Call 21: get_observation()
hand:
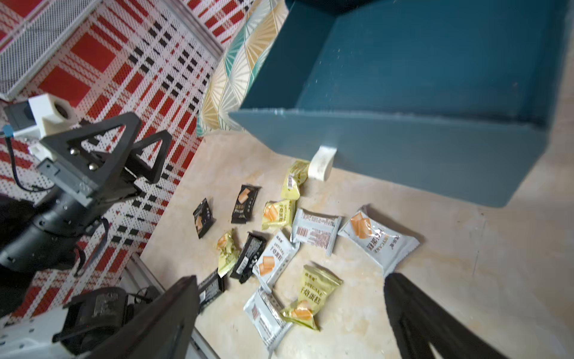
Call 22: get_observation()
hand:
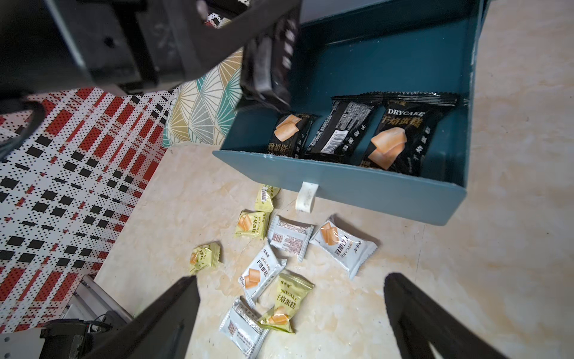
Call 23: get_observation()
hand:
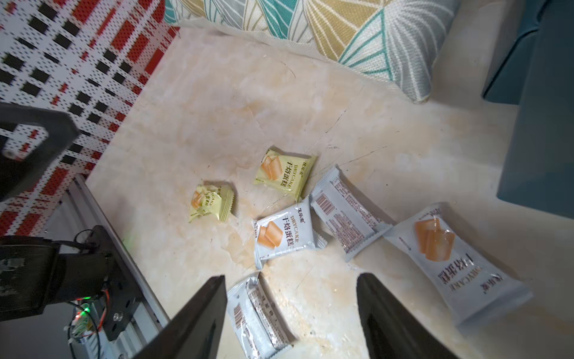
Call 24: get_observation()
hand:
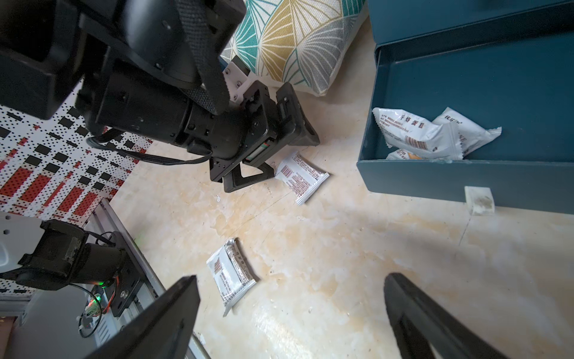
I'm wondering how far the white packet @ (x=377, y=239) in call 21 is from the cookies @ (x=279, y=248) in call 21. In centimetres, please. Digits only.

15.3

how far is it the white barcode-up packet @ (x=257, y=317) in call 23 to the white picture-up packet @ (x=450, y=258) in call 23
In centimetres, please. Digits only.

18.3

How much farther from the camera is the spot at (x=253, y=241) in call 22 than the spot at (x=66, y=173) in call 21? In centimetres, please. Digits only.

17.3

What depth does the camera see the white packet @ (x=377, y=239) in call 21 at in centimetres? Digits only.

25.3

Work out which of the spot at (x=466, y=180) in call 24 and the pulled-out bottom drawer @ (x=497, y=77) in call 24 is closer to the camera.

spot at (x=466, y=180) in call 24

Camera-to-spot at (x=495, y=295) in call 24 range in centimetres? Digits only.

15.8

